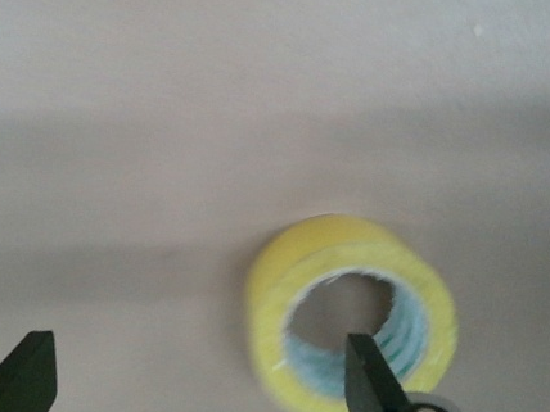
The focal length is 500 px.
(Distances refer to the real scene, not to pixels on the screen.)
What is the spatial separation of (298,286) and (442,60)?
149 mm

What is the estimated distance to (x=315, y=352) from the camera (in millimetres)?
296

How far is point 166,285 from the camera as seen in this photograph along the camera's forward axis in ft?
0.977

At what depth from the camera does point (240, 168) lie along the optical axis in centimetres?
28.4

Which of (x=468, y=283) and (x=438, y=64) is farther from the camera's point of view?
(x=468, y=283)

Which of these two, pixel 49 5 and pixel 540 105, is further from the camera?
pixel 540 105

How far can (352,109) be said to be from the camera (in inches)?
11.15

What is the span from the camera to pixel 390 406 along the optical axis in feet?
0.394

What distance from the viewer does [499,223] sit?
31.2 centimetres

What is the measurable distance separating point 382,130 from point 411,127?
1.7 cm

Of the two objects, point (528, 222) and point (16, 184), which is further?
point (528, 222)

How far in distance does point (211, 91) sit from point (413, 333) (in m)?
0.176

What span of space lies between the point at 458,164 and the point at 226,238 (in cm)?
14.2

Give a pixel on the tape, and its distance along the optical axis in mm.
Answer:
(348, 315), 314 mm

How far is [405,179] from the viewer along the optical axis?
0.297m

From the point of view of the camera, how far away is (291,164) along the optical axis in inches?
11.31

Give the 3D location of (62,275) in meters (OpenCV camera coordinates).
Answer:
(-0.126, 0.041, 0.289)

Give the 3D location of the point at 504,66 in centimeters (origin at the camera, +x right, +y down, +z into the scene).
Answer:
(12.9, -7.9, 28.7)
